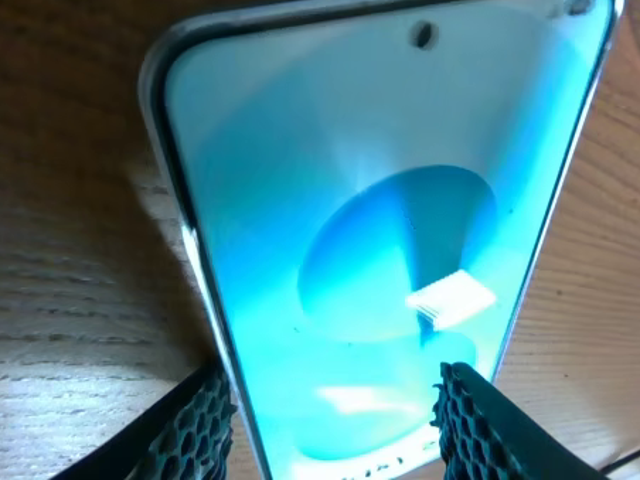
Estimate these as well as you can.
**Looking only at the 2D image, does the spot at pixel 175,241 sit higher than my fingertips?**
Yes.

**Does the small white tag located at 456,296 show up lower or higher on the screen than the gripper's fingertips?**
In the frame, the small white tag located at 456,296 appears higher than the gripper's fingertips.

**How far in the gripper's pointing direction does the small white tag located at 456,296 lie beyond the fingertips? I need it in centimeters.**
Around 1.4 centimeters forward.

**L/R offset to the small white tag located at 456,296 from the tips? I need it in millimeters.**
It's 29 millimeters right.

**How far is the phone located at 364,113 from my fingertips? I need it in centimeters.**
I estimate 5.8 centimeters.

